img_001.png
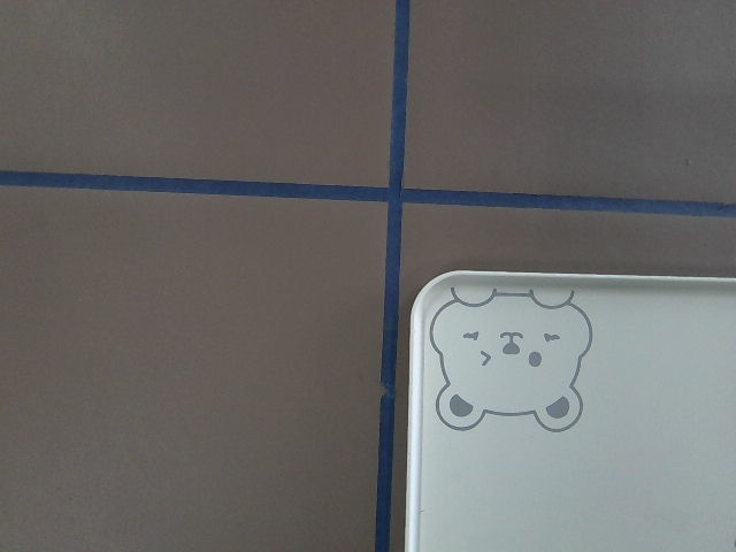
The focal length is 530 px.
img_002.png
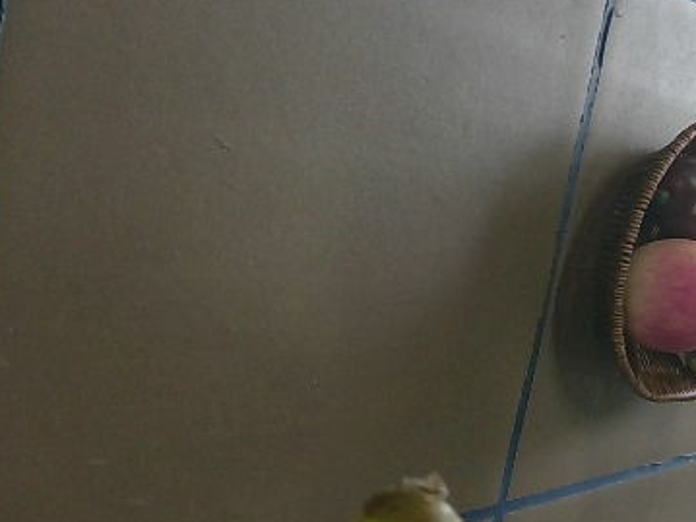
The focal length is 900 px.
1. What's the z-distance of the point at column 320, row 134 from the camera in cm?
roughly 45.6 cm
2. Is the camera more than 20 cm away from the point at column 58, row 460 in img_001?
yep
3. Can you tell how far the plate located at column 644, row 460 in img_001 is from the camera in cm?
roughly 37.3 cm
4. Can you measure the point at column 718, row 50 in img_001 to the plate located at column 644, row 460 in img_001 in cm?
roughly 29.5 cm
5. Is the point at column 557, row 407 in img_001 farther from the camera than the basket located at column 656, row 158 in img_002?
nope
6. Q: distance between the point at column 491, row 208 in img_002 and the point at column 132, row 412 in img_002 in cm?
roughly 25.5 cm
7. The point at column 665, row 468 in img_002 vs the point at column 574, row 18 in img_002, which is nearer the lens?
the point at column 574, row 18 in img_002
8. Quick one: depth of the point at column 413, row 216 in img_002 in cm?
roughly 51.3 cm
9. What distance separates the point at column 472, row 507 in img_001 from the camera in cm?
roughly 36.8 cm
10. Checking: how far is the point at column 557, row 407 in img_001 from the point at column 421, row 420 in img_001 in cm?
roughly 9.5 cm
